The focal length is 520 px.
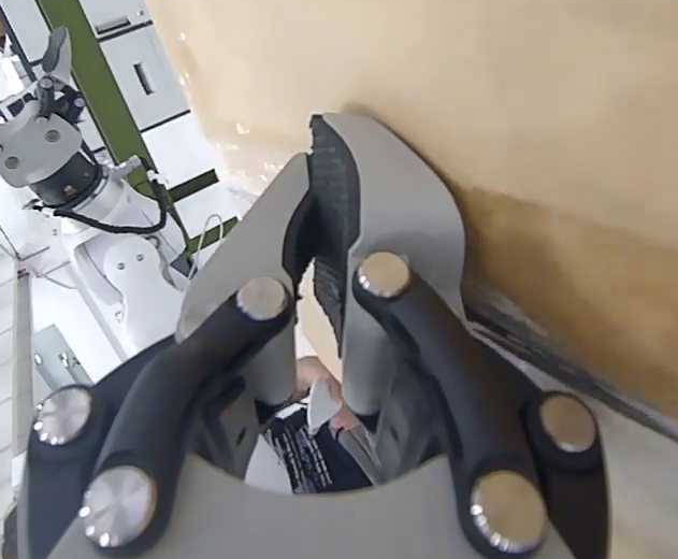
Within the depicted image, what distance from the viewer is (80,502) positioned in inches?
2.67

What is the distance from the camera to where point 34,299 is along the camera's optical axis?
610.0 cm

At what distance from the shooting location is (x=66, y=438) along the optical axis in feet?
0.235

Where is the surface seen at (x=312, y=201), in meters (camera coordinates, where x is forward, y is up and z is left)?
(0.112, 0.017, 0.007)

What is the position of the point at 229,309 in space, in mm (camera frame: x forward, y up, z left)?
(86, -5, 19)

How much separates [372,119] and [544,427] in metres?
0.068

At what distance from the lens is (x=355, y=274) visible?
3.49 inches

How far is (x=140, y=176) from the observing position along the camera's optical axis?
0.521m

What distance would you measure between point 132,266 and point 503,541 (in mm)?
486

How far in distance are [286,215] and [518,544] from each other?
69 mm

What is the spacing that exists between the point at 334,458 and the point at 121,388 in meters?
0.965

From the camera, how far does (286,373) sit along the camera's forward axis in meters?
0.094

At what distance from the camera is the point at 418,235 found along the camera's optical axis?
96 millimetres

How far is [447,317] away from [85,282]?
0.496 meters

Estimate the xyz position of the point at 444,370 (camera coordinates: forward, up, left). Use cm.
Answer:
(7.7, -1.3, -1.4)

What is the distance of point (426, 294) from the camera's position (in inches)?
3.40

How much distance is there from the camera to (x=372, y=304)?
0.086 metres
